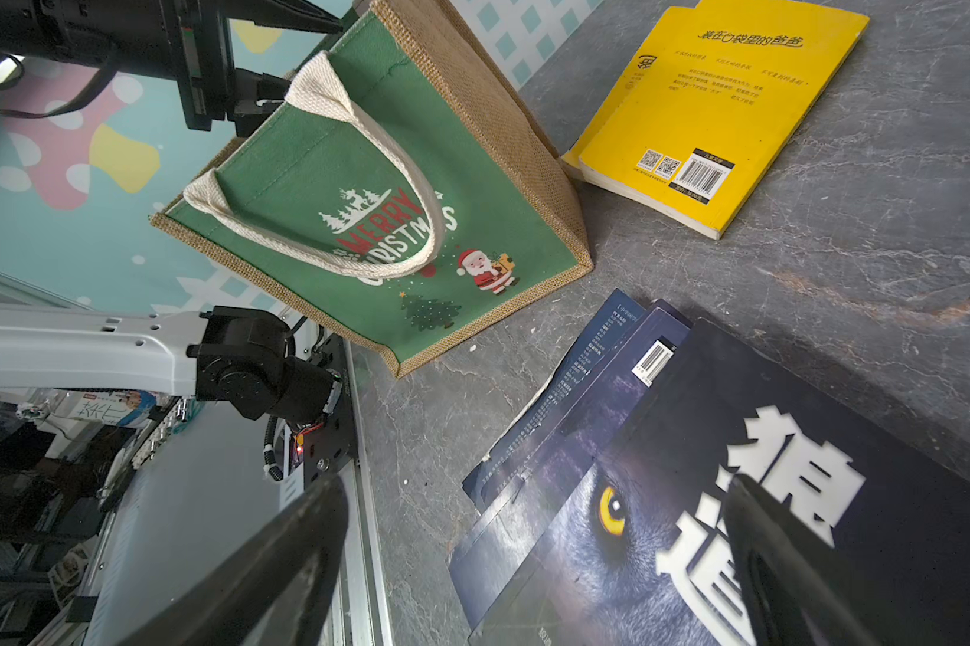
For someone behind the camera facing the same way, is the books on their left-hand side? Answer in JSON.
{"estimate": "no"}
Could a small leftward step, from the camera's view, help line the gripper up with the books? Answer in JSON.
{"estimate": "no"}
